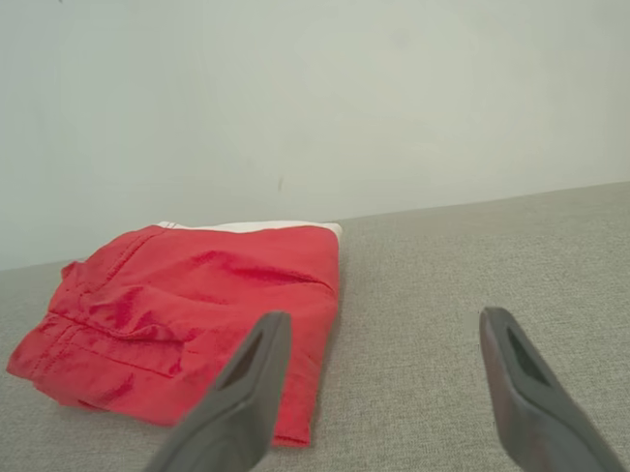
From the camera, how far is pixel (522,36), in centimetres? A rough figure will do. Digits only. 55
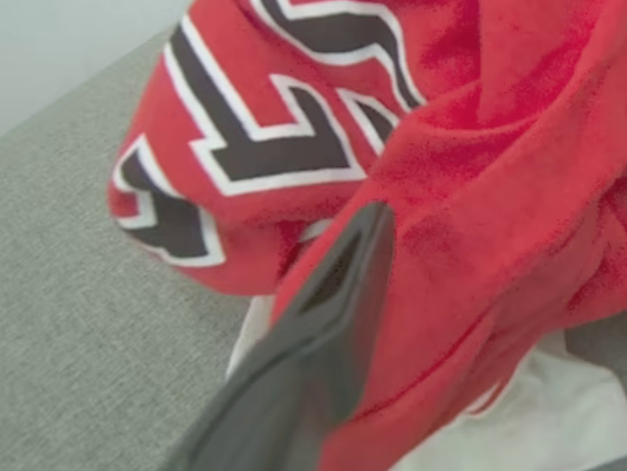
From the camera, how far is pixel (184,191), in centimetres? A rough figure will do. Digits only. 13
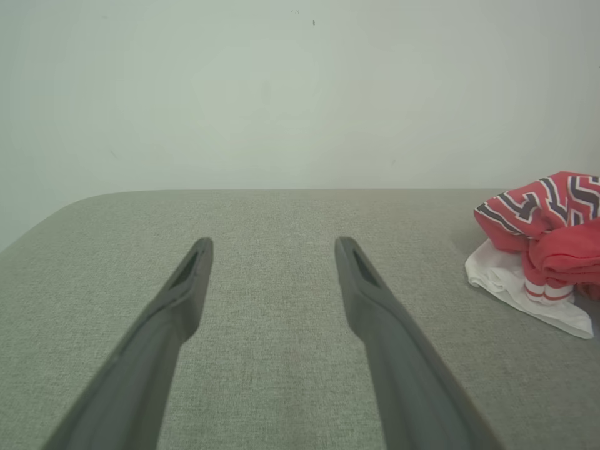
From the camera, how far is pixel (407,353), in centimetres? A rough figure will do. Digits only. 7
